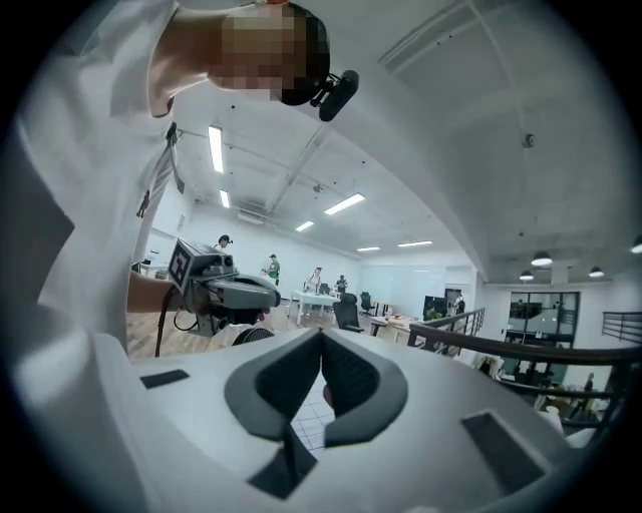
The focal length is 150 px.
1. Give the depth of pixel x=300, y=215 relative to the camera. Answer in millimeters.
5873 mm.
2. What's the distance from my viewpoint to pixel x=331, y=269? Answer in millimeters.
6445 mm.
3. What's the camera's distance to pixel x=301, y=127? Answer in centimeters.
203.3 cm.
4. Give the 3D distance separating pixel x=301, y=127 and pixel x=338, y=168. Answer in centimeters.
127.2 cm.
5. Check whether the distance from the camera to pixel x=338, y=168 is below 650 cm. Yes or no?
Yes.
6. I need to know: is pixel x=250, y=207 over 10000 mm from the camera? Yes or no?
No.
